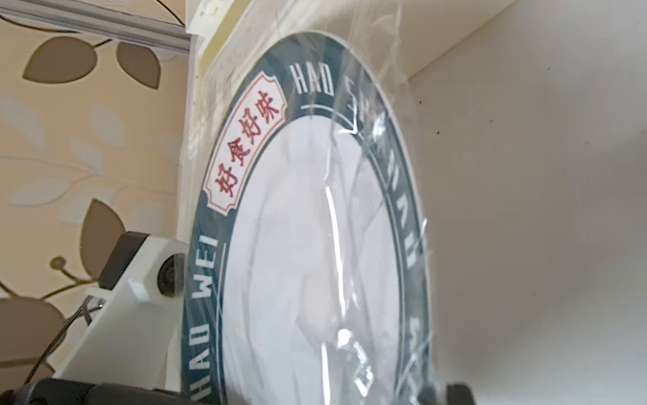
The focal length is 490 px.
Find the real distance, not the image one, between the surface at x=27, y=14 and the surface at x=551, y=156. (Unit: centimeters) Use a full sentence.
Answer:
A string stretched from the surface at x=27, y=14 to the surface at x=551, y=156 would measure 88.6 cm.
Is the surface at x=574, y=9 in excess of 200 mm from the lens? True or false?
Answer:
false
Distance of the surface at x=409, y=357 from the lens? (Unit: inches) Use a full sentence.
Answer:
From the lens, the surface at x=409, y=357 is about 4.3 in away.
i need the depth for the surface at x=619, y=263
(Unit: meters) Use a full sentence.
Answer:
The z-distance from the camera to the surface at x=619, y=263 is 0.141 m.
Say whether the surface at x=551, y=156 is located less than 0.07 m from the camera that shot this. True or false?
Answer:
false
